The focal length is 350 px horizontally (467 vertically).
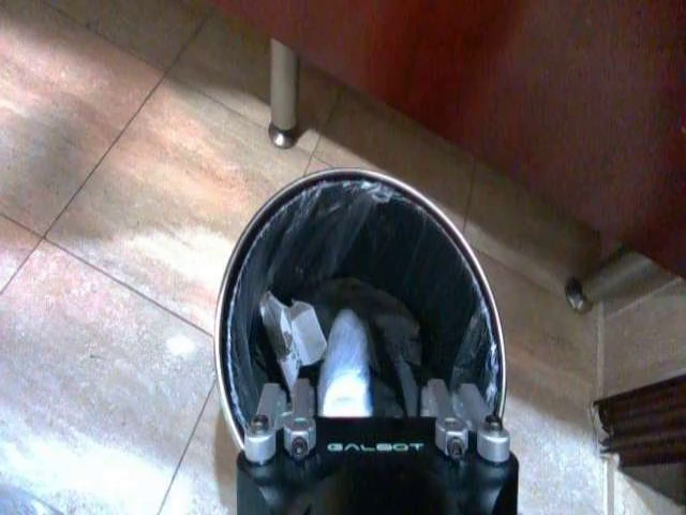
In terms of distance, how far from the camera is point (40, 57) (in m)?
0.62

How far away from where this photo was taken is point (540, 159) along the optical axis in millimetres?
439

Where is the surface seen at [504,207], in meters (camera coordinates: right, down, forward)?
(0.323, -0.086, 0.709)

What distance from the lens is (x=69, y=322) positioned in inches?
19.35

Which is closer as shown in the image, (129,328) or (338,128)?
(129,328)

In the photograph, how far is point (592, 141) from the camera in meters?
0.40

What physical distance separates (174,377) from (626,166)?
0.61 meters

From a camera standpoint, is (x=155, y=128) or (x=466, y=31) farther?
(x=155, y=128)

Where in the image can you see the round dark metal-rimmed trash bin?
[238,290]

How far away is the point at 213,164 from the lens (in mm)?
620

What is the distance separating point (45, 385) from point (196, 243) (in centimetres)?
23.7

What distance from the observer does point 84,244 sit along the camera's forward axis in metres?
0.53

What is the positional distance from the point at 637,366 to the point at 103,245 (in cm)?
85.0

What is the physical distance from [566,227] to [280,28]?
63.0 cm

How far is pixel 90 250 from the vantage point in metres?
0.53

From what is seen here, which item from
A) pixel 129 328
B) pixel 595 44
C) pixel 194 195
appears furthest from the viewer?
pixel 194 195

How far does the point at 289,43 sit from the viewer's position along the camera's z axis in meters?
0.47

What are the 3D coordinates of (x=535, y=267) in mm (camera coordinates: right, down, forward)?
(369, 5, 676)
